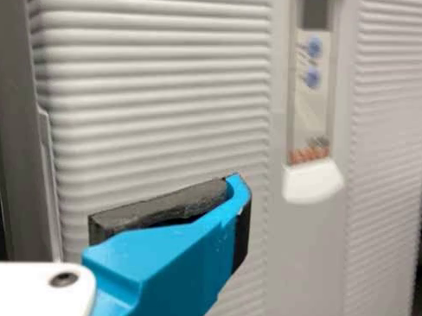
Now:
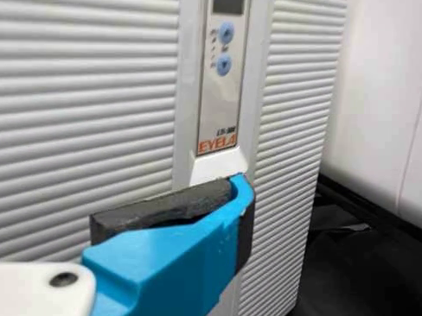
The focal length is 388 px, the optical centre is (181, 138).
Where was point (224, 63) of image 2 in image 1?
[313, 77]
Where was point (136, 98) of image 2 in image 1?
[231, 110]
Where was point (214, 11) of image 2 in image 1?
[302, 27]
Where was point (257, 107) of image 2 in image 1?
[348, 120]
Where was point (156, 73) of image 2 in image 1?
[248, 87]
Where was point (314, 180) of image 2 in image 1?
[416, 196]
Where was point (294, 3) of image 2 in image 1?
[383, 15]
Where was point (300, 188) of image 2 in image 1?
[401, 204]
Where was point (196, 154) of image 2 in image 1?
[289, 165]
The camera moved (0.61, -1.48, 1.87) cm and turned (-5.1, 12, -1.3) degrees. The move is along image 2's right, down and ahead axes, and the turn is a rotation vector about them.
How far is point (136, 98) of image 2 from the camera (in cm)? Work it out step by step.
In image 1: (231, 110)
Lens distortion: small
Without the rotation = (231, 110) rotated by (5.1, -12, 1.3) degrees = (150, 75)
Parallax in y = 75 - 98 = -23 px
Pixels from centre = 75 - 138 = -63 px
Depth = (focal length * move down - pixels from centre * move ahead) / parallax = (388 * (-1.48) - (-63) * 1.87) / (-23) = (-574.24 - (-117.81)) / (-23) = -456.43 / (-23) = 19.8 cm
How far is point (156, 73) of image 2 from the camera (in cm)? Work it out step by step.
In image 1: (248, 87)
Lens distortion: small
Without the rotation = (248, 87) rotated by (5.1, -12, 1.3) degrees = (168, 53)
Parallax in y = 53 - 73 = -20 px
Pixels from centre = 53 - 138 = -85 px
Depth = (focal length * move down - pixels from centre * move ahead) / parallax = (388 * (-1.48) - (-85) * 1.87) / (-20) = (-574.24 - (-158.95)) / (-20) = -415.29 / (-20) = 20.8 cm
